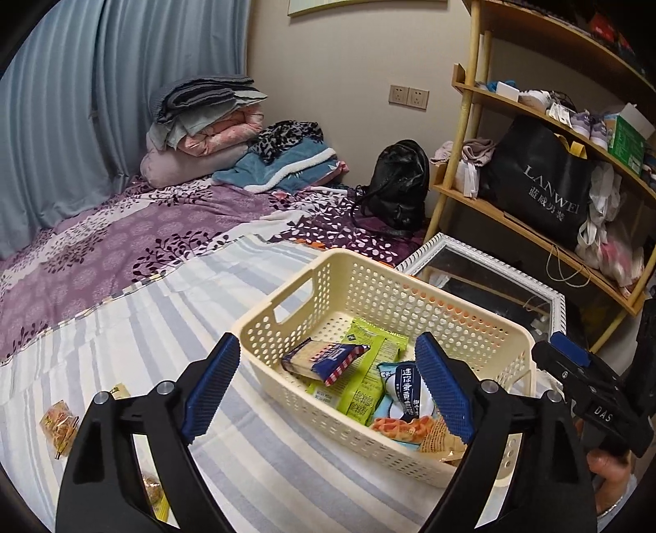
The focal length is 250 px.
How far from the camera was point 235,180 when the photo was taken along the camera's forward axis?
1.04 meters

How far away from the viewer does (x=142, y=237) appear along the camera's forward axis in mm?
683

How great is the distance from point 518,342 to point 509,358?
0.085ft

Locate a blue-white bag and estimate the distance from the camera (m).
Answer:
[403,385], 0.219 m

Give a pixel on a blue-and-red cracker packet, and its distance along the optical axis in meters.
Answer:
(324, 358), 0.225 meters

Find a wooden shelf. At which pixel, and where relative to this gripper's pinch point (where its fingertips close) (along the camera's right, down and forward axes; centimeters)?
(504, 218), offset (48.3, -17.1, 41.5)

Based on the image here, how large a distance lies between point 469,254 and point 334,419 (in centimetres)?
58.2

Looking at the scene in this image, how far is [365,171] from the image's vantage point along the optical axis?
3.658 feet

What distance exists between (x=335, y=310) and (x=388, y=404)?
0.17m

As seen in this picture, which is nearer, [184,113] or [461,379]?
[461,379]

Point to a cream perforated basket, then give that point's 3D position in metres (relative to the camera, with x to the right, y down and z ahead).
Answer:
(409, 286), at (0.103, 0.022, 0.296)

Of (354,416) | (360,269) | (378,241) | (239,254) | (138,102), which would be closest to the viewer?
(354,416)

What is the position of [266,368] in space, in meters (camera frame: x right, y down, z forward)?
(-0.047, 0.079, 0.187)

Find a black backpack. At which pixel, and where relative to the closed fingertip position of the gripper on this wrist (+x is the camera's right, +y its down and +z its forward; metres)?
(399, 185), offset (0.245, -0.310, 0.649)

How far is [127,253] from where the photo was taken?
1.977 ft

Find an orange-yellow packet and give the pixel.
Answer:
[59, 426]

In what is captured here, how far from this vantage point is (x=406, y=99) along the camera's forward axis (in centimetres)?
82.0

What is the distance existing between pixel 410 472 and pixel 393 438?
0.04m

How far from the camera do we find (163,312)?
37.5cm

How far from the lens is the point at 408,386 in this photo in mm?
215

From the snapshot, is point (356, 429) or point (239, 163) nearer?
point (356, 429)

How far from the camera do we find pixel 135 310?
1.435 feet

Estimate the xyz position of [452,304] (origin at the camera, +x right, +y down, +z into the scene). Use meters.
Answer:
(0.152, 0.043, 0.271)
